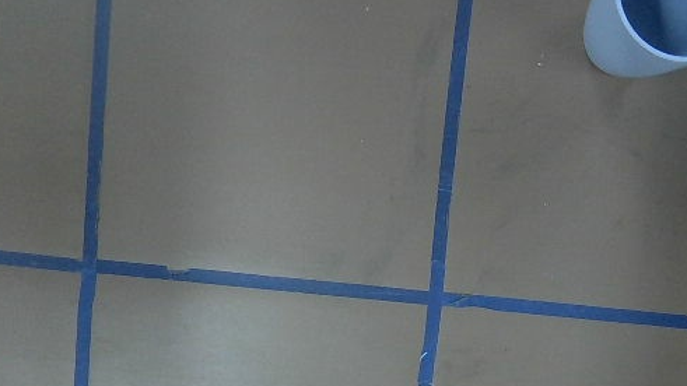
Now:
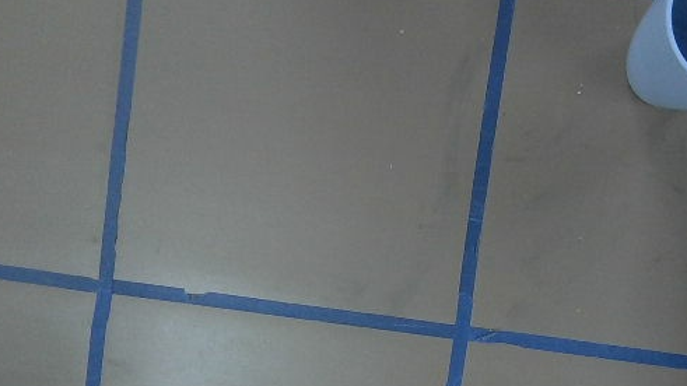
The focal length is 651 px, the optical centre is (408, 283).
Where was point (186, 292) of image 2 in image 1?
[169, 269]
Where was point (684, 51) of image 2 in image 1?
[635, 21]
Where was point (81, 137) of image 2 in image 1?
[59, 122]
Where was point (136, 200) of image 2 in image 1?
[115, 182]
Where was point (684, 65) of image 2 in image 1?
[634, 35]
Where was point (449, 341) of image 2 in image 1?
[424, 307]
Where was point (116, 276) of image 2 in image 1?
[100, 256]
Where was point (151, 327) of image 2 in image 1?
[136, 305]
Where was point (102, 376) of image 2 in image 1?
[91, 354]
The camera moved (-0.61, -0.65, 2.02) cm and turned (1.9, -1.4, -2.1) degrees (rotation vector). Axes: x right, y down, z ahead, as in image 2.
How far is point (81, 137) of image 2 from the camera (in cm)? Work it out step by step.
In image 1: (59, 122)
Lens distortion: small
Corrected for the turn = (59, 122) rotated by (-1.9, 1.4, 2.1) degrees = (87, 134)
Disparity in x = 87 - 81 = 6 px, too small to triangulate
Depth by eye: about 43.6 cm
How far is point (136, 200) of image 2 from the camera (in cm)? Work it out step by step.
In image 1: (115, 182)
Lens distortion: small
Corrected for the turn = (115, 182) rotated by (-1.9, 1.4, 2.1) degrees = (139, 195)
Disparity in y = 195 - 200 = -5 px, too small to triangulate
Depth by eye: about 43.9 cm
